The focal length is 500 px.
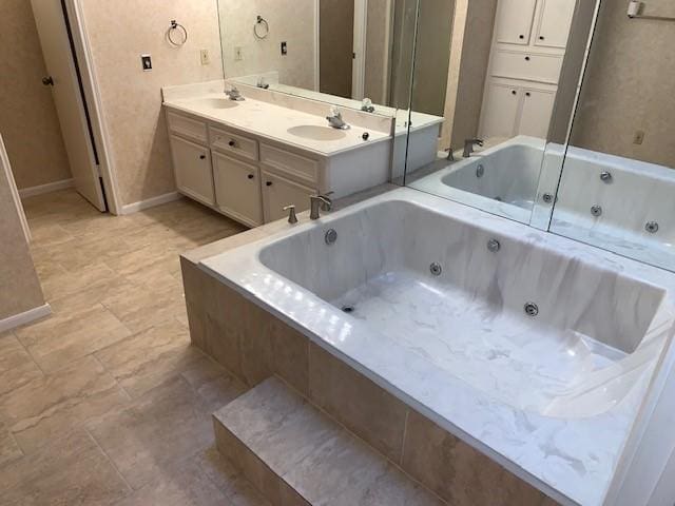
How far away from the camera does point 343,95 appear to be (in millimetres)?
3271

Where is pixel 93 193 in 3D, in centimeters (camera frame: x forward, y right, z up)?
(377, -185, 45)

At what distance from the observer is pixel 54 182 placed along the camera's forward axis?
13.5 feet

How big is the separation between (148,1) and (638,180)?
3201 mm

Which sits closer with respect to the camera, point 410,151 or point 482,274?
point 482,274

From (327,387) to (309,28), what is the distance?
262cm

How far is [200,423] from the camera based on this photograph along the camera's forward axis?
1949 millimetres

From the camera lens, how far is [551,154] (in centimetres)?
251

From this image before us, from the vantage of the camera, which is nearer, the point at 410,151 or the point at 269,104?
the point at 410,151

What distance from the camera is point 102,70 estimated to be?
328 cm

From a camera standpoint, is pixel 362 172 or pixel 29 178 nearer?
pixel 362 172

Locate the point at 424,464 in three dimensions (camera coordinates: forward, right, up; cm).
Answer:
(144, 25, -61)

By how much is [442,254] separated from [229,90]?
2.21m

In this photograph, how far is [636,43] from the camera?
2852 millimetres

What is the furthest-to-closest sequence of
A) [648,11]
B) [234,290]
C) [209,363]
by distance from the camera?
[648,11] → [209,363] → [234,290]

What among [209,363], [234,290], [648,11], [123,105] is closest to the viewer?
[234,290]

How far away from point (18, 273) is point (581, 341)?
262 centimetres

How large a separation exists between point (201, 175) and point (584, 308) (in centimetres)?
264

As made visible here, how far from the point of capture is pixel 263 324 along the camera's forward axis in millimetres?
1844

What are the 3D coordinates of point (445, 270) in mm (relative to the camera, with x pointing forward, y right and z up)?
(2594, 563, -91)

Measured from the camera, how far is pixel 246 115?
3.38 m

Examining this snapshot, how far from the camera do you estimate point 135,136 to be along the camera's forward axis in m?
3.59

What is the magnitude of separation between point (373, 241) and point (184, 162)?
6.06 ft
